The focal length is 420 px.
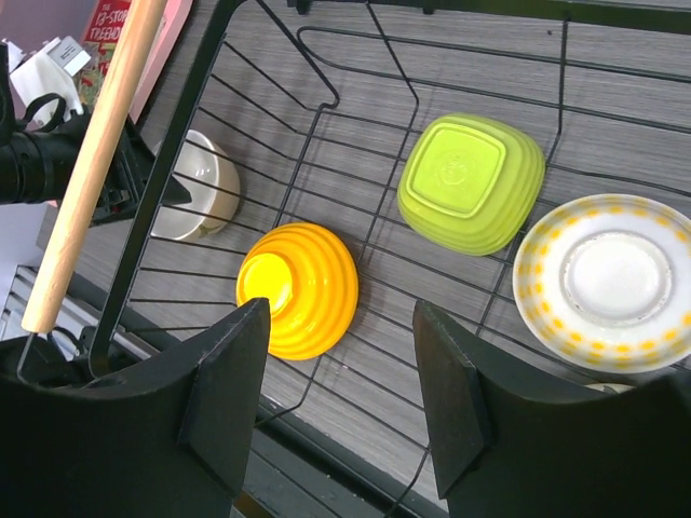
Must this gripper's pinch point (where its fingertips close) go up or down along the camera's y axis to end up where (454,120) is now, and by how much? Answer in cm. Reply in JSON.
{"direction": "up", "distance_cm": 11.6}

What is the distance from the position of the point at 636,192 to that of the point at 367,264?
0.710ft

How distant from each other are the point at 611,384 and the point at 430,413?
22.9cm

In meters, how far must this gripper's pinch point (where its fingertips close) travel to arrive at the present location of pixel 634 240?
0.188

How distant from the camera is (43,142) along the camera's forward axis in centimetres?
32.8

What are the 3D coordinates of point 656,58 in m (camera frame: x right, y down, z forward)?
(0.226, -0.146, 0.305)

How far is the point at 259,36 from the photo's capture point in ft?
1.587

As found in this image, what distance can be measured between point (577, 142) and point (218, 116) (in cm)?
38.1

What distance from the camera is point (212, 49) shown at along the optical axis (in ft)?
0.992

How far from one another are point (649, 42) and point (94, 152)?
39.8 cm

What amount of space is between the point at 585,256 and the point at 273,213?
0.982 ft

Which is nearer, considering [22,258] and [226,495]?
[226,495]

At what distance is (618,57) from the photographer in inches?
12.47

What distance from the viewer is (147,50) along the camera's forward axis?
27.3cm

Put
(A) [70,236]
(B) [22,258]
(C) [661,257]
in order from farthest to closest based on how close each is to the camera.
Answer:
(B) [22,258], (A) [70,236], (C) [661,257]

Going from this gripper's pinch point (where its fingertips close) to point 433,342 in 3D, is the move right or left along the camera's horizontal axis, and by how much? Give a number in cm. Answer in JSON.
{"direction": "right", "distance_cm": 2.6}

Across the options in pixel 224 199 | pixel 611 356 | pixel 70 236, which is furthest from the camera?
pixel 224 199

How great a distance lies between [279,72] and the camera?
1.523 feet

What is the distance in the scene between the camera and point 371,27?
0.418 metres

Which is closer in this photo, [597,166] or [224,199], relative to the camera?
[597,166]

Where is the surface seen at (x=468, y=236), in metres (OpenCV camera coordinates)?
(0.085, -0.015, 0.297)

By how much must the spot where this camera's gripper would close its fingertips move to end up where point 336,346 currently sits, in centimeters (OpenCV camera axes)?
(-0.7, 6.5, 24.7)

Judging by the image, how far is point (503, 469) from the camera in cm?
6.5

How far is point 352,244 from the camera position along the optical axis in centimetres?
40.0

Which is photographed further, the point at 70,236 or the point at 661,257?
the point at 70,236

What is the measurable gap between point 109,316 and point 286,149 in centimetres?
23.8

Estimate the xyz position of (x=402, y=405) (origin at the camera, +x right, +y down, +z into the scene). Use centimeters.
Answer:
(4.7, 12.6, 36.2)
